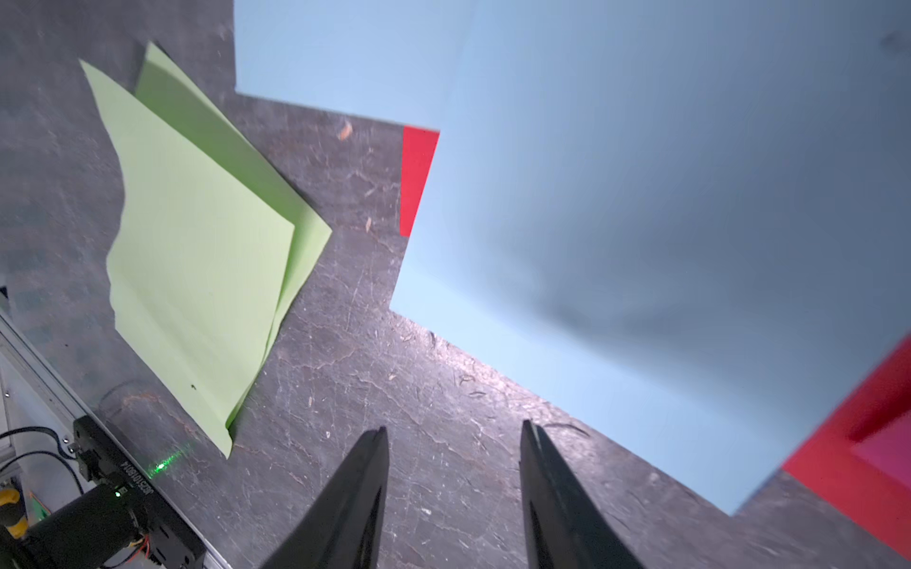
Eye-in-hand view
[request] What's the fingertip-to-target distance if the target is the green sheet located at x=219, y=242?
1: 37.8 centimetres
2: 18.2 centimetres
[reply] 2
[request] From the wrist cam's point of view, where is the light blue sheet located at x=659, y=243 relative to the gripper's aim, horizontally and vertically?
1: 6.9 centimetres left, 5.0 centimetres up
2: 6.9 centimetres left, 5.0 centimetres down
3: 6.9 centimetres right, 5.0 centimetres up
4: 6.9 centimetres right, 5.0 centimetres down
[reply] 3
